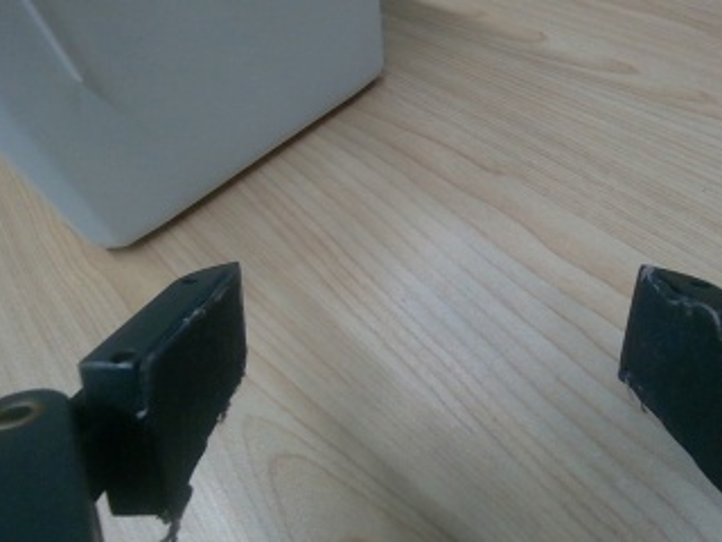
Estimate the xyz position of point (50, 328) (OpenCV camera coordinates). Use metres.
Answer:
(-0.110, 0.020, 0.179)

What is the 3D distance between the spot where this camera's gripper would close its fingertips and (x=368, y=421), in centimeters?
4.9

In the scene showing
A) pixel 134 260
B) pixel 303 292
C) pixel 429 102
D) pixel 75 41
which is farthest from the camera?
pixel 429 102

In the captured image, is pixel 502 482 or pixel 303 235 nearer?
pixel 502 482

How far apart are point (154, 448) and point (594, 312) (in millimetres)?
132

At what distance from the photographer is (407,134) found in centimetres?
21.6

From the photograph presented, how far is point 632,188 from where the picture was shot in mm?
179

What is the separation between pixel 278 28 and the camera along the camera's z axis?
0.599 feet

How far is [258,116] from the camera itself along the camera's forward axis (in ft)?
0.652

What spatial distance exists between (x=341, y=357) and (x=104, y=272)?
0.337 ft

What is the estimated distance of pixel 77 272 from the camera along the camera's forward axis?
194 millimetres

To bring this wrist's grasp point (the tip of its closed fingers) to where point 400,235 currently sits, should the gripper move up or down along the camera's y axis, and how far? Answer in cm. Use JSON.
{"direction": "up", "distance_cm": 1.9}

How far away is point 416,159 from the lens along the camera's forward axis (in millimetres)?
205

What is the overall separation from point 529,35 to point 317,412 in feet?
0.722

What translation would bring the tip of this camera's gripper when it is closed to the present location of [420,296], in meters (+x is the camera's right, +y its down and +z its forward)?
(0.006, 0.002, 0.052)

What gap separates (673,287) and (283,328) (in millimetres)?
117

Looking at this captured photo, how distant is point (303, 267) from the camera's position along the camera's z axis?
0.587 ft

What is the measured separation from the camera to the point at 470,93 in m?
0.228

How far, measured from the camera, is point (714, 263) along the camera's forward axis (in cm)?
15.5

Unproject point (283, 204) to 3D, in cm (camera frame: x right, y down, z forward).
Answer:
(-3.1, -2.7, 20.0)

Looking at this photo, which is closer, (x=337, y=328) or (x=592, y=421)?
(x=592, y=421)

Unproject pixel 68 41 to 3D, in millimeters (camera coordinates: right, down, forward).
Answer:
(-80, -63, 138)

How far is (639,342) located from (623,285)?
0.076 m

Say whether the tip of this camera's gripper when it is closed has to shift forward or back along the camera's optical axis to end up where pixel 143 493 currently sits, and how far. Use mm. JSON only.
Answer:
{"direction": "back", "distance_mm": 43}

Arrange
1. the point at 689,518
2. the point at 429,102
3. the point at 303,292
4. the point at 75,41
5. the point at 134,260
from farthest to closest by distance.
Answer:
the point at 429,102 → the point at 134,260 → the point at 303,292 → the point at 75,41 → the point at 689,518

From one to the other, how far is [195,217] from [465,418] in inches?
5.24

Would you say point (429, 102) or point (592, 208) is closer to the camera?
point (592, 208)
